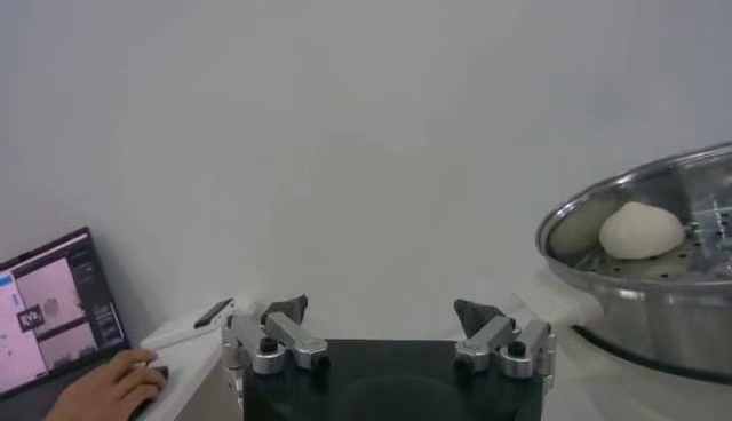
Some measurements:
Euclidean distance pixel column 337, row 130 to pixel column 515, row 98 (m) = 0.291
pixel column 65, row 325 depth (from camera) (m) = 0.714
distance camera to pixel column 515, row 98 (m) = 0.594
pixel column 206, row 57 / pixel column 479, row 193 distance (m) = 0.518
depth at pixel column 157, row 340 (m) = 0.659
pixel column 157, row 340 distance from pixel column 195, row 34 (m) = 0.532
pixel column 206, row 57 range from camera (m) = 0.636
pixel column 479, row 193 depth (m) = 0.635
